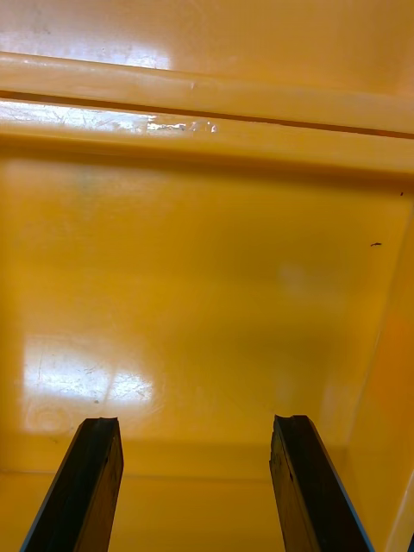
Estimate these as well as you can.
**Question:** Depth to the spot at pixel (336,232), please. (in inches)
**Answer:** 9.3 inches

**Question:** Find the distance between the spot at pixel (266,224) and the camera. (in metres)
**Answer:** 0.232 metres

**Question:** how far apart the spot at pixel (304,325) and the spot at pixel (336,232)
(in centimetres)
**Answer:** 7.3 centimetres

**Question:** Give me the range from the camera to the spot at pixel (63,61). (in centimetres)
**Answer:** 14.2 centimetres

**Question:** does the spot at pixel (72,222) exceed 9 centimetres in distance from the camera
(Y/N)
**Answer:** Y

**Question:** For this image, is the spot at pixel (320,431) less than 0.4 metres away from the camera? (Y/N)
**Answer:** Y

